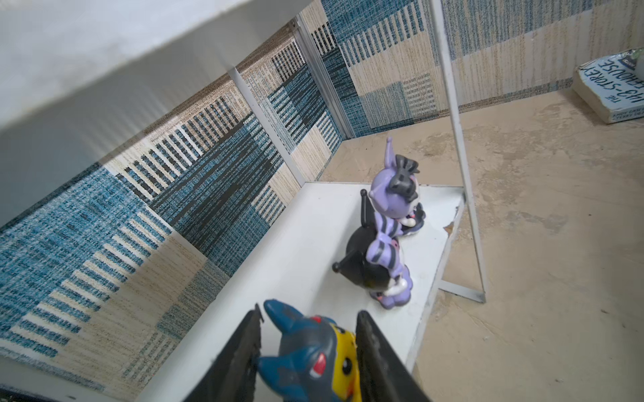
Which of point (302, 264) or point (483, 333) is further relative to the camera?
point (483, 333)

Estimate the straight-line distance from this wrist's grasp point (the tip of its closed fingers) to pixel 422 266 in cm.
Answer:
10.1

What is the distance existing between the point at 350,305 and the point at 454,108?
0.473 feet

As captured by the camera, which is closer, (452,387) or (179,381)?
(179,381)

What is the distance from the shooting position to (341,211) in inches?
9.52

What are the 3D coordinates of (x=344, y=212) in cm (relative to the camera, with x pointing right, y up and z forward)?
(3.7, -1.8, 23.8)

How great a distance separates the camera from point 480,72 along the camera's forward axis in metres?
0.517

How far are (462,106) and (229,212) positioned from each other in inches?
24.65

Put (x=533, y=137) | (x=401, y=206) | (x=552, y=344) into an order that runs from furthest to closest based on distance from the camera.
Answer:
1. (x=533, y=137)
2. (x=552, y=344)
3. (x=401, y=206)

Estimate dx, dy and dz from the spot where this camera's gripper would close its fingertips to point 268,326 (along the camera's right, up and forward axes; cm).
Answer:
(-3.3, -5.1, 9.2)

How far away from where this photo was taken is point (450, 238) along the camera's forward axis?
165mm

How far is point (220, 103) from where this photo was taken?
483 millimetres

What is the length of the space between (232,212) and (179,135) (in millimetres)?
174

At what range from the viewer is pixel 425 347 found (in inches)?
10.20

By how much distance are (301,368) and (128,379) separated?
1.498ft

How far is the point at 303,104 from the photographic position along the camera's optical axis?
664 mm

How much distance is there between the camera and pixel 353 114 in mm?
751

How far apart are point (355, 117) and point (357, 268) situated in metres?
0.703

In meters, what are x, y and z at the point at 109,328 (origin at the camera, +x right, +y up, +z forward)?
(-0.305, -0.193, 0.345)

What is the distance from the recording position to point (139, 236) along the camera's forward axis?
0.375 meters

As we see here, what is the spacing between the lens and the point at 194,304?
433 mm

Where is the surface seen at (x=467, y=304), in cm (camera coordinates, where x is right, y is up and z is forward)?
(18.8, -12.3, 26.8)

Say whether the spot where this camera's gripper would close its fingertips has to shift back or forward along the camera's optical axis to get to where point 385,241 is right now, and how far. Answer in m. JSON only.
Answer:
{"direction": "forward", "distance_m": 0.027}

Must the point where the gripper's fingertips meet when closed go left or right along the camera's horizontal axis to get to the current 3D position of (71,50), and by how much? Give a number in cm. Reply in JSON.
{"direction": "left", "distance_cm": 3.8}

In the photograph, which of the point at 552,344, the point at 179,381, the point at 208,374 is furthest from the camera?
the point at 552,344

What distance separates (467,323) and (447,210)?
0.163 m

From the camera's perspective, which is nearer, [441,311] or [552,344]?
[552,344]
